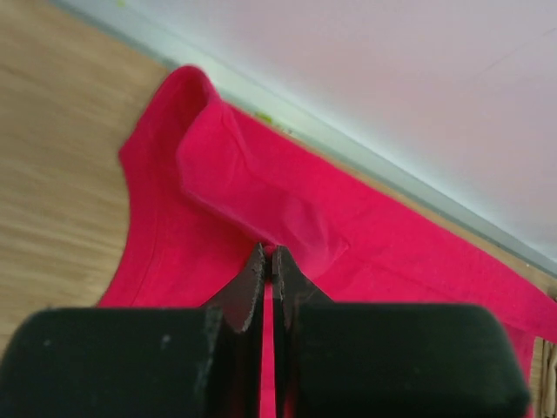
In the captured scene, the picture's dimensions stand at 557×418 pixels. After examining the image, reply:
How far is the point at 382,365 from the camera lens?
0.031 meters

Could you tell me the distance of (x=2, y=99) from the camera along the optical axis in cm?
21.3

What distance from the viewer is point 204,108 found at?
10.40 inches

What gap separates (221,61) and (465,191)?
1.080 feet

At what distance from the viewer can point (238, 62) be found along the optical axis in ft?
0.952

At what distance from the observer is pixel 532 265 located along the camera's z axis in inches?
22.23

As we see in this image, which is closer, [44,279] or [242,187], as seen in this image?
[44,279]

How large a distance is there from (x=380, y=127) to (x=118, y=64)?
238mm

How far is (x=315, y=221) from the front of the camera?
32.3cm

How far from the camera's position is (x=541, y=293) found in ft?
1.663

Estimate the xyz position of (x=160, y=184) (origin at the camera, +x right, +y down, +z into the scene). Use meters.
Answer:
(-0.090, -0.020, 0.258)

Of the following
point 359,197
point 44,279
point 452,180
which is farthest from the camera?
point 452,180

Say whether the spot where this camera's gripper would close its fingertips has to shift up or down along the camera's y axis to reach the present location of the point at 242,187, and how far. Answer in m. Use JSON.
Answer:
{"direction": "up", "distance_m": 0.038}

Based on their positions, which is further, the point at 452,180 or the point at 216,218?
the point at 452,180

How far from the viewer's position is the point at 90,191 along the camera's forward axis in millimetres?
234

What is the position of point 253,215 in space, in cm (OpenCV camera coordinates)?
(-2.2, 0.4, 29.1)

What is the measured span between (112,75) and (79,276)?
145mm

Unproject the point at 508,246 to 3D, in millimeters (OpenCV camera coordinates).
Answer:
(360, 56, 531)

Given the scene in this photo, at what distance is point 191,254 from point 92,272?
70 millimetres

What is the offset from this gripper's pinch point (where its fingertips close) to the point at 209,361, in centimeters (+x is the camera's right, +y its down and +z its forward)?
(-0.4, -0.2, -11.3)

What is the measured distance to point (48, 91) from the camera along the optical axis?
0.226 metres

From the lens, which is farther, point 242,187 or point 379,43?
point 242,187

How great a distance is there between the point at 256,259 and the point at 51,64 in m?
0.212

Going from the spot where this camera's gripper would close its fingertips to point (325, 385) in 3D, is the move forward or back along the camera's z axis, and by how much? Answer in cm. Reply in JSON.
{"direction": "back", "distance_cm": 11.5}

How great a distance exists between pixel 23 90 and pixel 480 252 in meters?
0.513

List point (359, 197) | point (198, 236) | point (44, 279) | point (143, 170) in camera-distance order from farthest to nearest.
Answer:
1. point (359, 197)
2. point (198, 236)
3. point (143, 170)
4. point (44, 279)

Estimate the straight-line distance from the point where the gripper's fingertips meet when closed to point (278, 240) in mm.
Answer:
148
